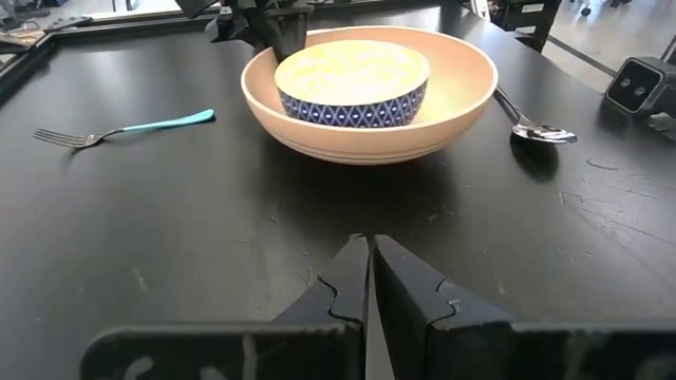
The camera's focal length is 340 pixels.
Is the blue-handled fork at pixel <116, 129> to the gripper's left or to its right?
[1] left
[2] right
1
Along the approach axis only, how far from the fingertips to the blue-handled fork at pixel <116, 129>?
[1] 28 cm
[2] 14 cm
1
